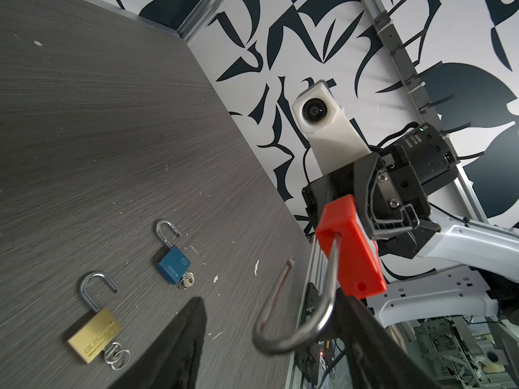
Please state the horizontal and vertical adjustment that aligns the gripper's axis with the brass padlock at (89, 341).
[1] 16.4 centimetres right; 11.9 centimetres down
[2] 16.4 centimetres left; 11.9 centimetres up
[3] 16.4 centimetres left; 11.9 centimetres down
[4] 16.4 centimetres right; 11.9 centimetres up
[3]
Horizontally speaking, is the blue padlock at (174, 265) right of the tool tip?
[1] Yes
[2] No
[2]
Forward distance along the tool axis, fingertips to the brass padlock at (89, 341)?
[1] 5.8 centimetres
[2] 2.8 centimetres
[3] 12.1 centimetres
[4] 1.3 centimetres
[1]
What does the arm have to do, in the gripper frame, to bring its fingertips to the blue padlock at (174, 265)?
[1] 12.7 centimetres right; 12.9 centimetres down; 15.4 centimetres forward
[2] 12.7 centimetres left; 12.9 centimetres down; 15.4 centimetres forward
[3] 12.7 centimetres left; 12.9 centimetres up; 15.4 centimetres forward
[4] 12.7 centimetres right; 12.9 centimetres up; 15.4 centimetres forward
[2]
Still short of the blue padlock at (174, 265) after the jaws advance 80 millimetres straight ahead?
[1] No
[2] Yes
[2]
